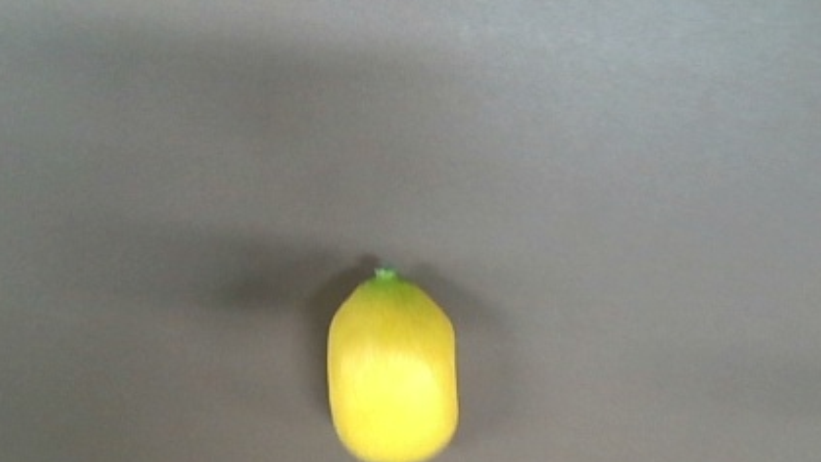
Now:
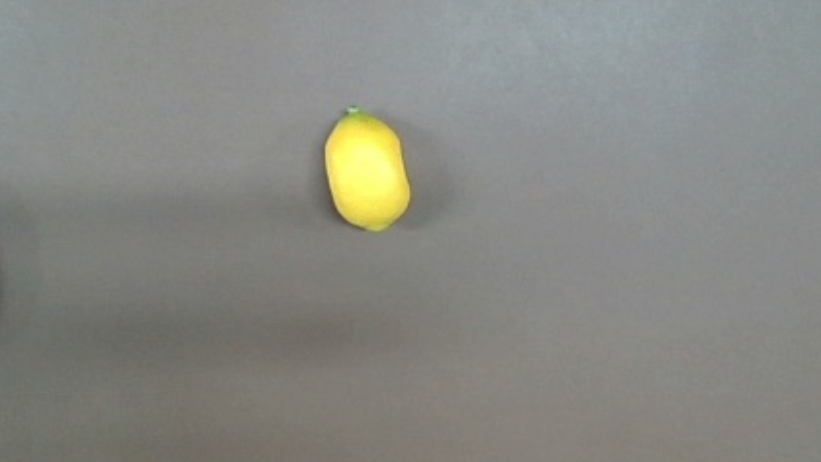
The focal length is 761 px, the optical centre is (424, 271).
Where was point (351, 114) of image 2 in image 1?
[381, 281]
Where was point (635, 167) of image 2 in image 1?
[812, 408]
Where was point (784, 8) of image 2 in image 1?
out of view
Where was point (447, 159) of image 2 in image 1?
[520, 353]
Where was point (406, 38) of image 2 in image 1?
[488, 155]
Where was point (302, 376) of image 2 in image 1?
out of view
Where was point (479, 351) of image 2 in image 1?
out of view
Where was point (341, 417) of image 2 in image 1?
out of view
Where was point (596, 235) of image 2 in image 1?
out of view
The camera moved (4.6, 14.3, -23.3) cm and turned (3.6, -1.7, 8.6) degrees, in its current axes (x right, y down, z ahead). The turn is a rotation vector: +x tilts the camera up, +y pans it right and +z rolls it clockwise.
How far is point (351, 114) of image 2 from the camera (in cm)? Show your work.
In image 1: (381, 281)
Lens distortion: small
With the camera's turn undone = (381, 281) rotated by (-3.6, 1.7, -8.6) degrees = (409, 333)
Shift in y = 333 - 114 = 219 px
Pixels from centre = 333 - 271 = 62 px
Depth = (focal length * move down - pixels from centre * move ahead) / shift = (761 * 14.3 - 62 * (-23.3)) / 219 = (10882.3 - (-1444.6)) / 219 = 12326.9 / 219 = 56.3 cm
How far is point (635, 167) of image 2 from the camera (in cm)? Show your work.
In image 1: (812, 408)
Lens distortion: small
With the camera's turn undone = (812, 408) rotated by (-3.6, 1.7, -8.6) degrees = (866, 397)
Shift in x = 866 - 635 = 231 px
Pixels from centre = 866 - 424 = 442 px
Depth = (focal length * move right - pixels from centre * move ahead) / shift = (761 * 4.6 - 442 * (-23.3)) / 231 = (3500.6 - (-10298.6)) / 231 = 13799.2 / 231 = 59.7 cm
